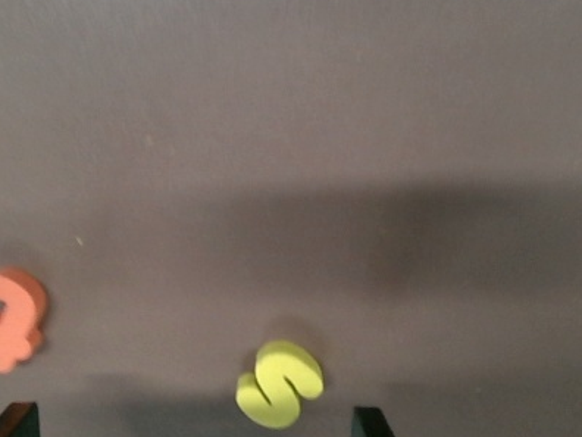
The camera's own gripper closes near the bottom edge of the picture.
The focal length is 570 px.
Operator: What lateral correction lines the TCP up with the orange letter seen at (12,320)? A rough figure will do.
Robot: left: 56 mm
Operator: What distance along the pointing axis separates the jaws from the orange letter seen at (12,320)? A rough figure will do.
Robot: roughly 9 mm
Operator: Where does the orange letter seen at (12,320) lie vertically with respect to the gripper's line of approach, according to the wrist camera? A rough figure will do.
Robot: up: 28 mm
